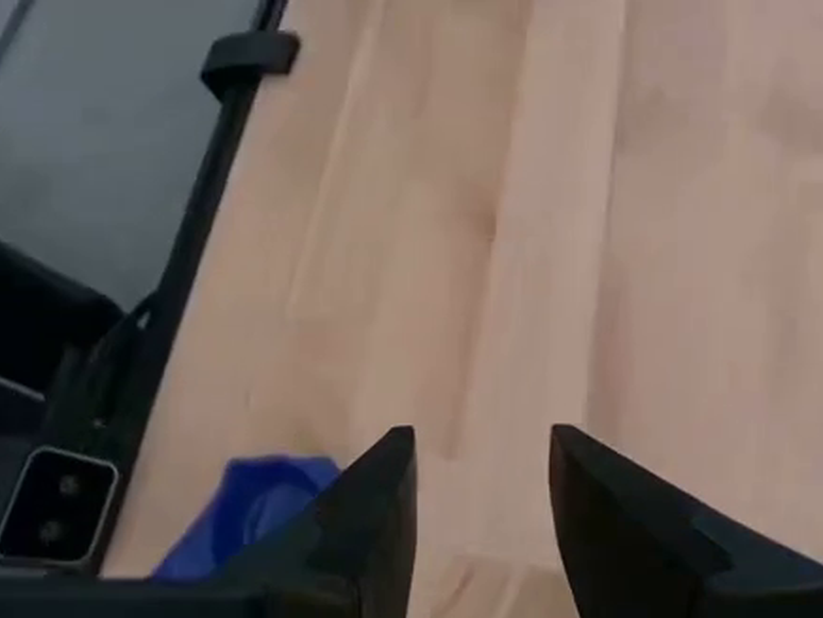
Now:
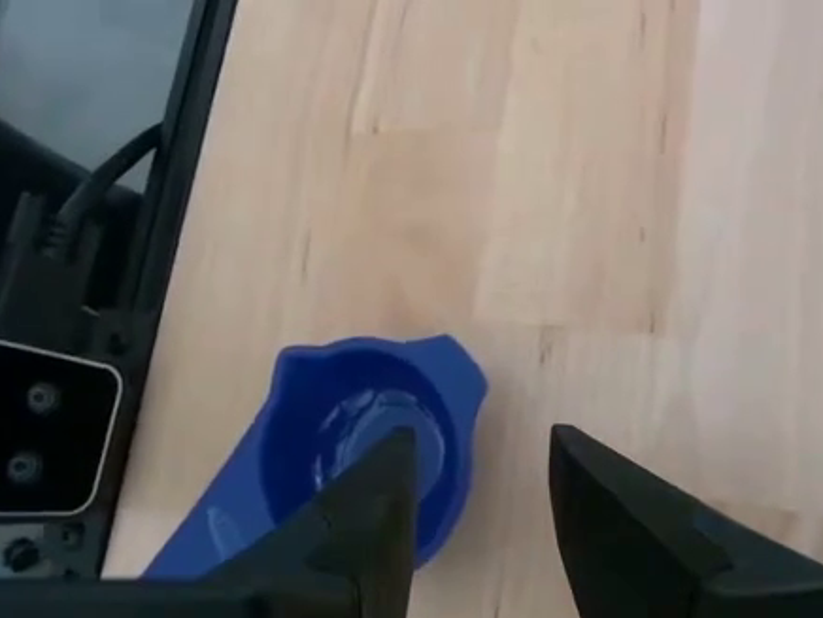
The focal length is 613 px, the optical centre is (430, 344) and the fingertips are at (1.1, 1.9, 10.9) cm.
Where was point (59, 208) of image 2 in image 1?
[89, 356]
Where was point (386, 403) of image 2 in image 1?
[288, 496]
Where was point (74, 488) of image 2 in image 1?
[79, 545]
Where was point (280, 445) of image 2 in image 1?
[222, 521]
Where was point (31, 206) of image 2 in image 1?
[73, 357]
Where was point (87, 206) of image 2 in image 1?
[108, 353]
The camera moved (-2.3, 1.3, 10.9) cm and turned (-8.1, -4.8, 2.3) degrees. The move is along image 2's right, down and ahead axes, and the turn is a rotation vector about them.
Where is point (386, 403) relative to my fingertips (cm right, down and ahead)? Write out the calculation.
Same point in image 1: (288, 496)
Lens distortion: small
Corrected for the turn = (288, 496) rotated by (8.1, 4.8, -2.3) degrees = (348, 409)
Parallax in x = 348 - 386 = -38 px
Pixels from centre = 348 - 430 = -82 px
Depth = (focal length × move right - pixels from centre × move ahead) / parallax = (613 × (-2.3) - (-82) × 10.9) / (-38) = (-1409.9 - (-893.8)) / (-38) = -516.1 / (-38) = 13.6 cm
Right of the camera = (x - centre x) × depth / focal length = (386 - 430) × 13.6 / 613 = -1.0 cm
Down from the camera = (y - centre y) × depth / focal length = (403 - 344) × 13.6 / 613 = 1.3 cm
Offset = (right, down, depth) - fingertips = (-1.0, 1.3, 13.6) - (1.1, 1.9, 10.9) = (-2.1, -0.6, 2.7) cm
Would the fingertips close on that exact spot? no
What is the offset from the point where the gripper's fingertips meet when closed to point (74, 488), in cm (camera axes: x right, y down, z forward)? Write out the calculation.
Same point in image 1: (79, 545)
Lens distortion: small
Corrected for the turn = (79, 545) rotated by (8.1, 4.8, -2.3) degrees = (161, 458)
Parallax in x = 161 - 74 = 87 px
Pixels from centre = 161 - 430 = -269 px
Depth = (focal length × move right - pixels from centre × move ahead) / parallax = (613 × (-2.3) - (-269) × 10.9) / 87 = (-1409.9 - (-2932.1)) / 87 = 1522.2 / 87 = 17.5 cm
Right of the camera = (x - centre x) × depth / focal length = (74 - 430) × 17.5 / 613 = -10.2 cm
Down from the camera = (y - centre y) × depth / focal length = (488 - 344) × 17.5 / 613 = 4.1 cm
Offset = (right, down, depth) - fingertips = (-10.2, 4.1, 17.5) - (1.1, 1.9, 10.9) = (-11.3, 2.2, 6.6) cm
Would the fingertips close on that exact spot? no
